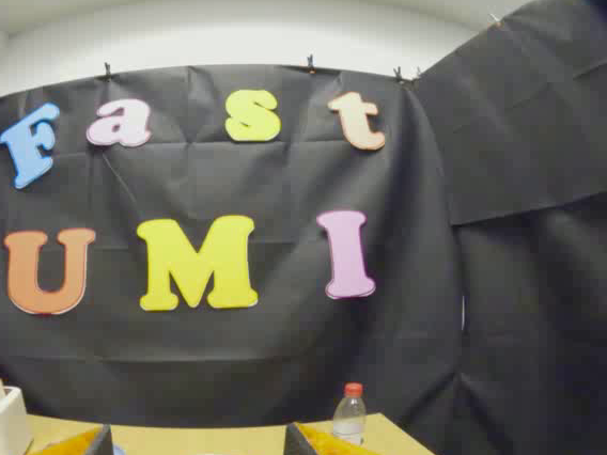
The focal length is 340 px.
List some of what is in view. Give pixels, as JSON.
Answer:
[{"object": "clear bottle", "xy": [349, 417]}]

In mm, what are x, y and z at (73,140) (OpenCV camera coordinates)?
(-752, -384, 960)

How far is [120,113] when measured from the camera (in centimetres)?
104.6

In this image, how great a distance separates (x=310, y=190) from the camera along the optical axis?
1.156 m

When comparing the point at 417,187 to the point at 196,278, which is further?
the point at 417,187

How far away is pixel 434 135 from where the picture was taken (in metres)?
1.267

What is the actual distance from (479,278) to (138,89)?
1408 millimetres

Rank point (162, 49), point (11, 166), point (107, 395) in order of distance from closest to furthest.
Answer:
point (107, 395) → point (11, 166) → point (162, 49)

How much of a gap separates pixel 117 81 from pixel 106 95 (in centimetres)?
8.9

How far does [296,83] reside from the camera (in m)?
1.284

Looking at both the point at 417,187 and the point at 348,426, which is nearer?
the point at 348,426

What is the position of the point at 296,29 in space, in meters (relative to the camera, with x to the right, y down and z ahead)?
(0.058, -1.104, 1.399)

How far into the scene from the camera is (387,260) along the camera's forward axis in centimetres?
114.1

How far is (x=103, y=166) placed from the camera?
3.189 feet

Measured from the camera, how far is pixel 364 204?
117.1 cm

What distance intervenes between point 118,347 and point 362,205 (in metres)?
0.942

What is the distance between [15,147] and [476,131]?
63.45 inches

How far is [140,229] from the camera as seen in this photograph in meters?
0.961
